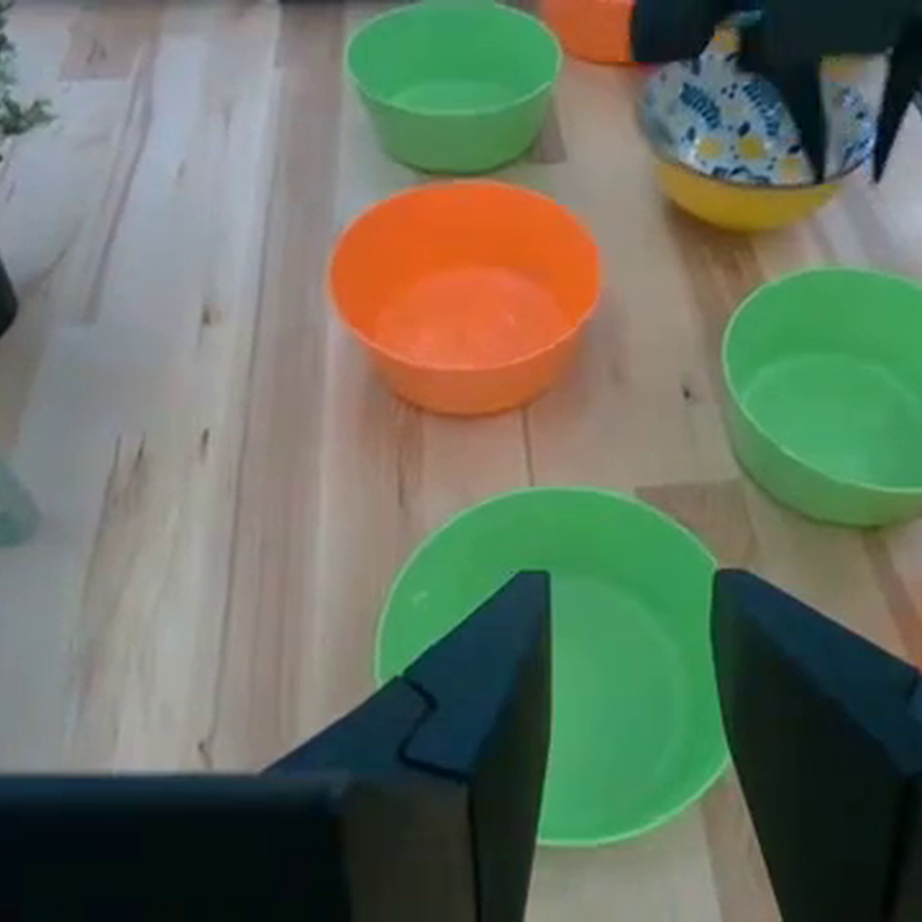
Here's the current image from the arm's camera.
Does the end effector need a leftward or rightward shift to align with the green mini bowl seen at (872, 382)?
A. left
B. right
B
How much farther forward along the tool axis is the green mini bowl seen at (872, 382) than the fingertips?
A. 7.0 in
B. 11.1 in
B
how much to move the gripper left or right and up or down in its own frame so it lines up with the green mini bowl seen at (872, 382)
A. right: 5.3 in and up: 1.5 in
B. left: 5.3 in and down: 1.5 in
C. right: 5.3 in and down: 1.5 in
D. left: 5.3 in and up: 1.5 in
C
